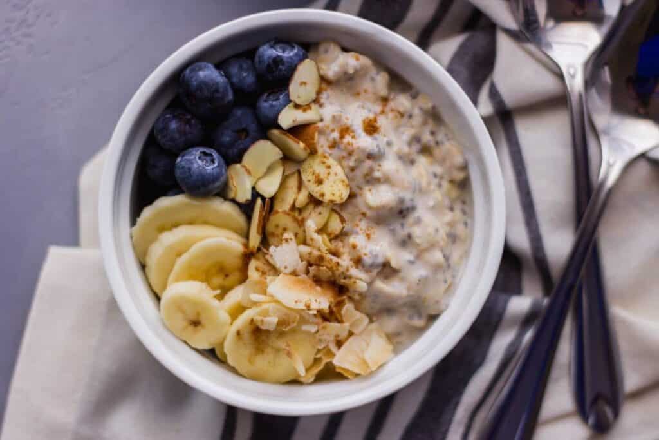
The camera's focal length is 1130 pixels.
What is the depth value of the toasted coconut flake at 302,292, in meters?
0.342 m.
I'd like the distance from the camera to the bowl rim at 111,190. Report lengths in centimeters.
34.7 cm.
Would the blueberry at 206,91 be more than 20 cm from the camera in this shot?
Yep.
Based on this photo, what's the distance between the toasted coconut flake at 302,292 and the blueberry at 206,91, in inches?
2.6 in.
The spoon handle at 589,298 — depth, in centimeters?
37.5 cm.
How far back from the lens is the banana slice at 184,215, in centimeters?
35.1 cm.
